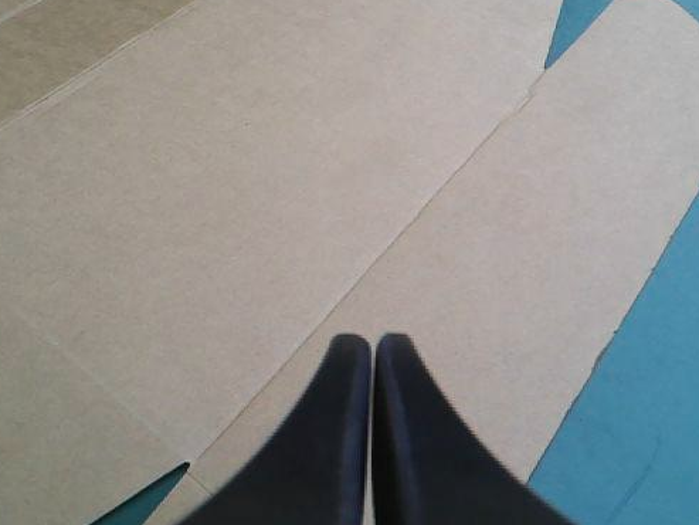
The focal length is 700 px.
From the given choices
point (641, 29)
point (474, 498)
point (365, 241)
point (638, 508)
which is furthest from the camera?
point (641, 29)

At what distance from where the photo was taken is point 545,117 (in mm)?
365

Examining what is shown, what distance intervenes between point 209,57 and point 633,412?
0.275 meters

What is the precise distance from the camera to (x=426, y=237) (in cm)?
32.0

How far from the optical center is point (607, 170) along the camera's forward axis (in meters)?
0.344

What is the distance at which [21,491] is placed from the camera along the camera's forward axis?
0.842ft

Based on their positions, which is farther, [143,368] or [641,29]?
[641,29]

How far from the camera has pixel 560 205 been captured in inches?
13.11

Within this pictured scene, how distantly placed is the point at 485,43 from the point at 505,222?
0.130 metres

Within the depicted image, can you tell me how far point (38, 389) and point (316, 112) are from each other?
7.16 inches

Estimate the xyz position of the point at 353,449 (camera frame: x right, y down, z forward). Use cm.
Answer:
(0.1, 2.2, 8.6)

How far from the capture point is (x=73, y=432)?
268 millimetres

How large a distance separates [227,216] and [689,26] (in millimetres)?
298

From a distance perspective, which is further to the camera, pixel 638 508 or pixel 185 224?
pixel 185 224

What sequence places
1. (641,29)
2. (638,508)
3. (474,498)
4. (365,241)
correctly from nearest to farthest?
(474,498), (638,508), (365,241), (641,29)

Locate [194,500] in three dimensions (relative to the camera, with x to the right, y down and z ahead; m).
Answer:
(-0.054, 0.082, 0.256)

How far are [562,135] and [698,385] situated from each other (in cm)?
14.0

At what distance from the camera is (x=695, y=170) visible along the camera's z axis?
344 mm

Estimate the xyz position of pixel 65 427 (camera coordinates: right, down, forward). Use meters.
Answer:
(-0.104, 0.060, 0.269)

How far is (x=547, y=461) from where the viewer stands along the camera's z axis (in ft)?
0.872

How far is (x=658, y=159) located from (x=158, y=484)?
0.273 meters

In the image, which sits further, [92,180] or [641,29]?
[641,29]

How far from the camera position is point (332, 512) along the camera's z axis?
0.234 feet
